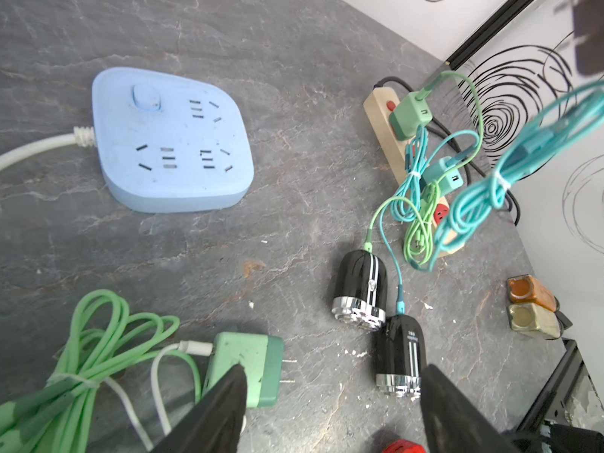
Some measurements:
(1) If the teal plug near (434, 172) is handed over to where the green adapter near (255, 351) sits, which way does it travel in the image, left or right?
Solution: left
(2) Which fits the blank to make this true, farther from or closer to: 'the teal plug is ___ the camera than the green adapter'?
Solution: farther from
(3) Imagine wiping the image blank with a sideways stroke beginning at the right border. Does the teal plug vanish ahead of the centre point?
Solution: yes
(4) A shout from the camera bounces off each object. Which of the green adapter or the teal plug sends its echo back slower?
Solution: the teal plug
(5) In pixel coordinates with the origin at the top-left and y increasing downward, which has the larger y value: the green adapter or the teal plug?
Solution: the green adapter
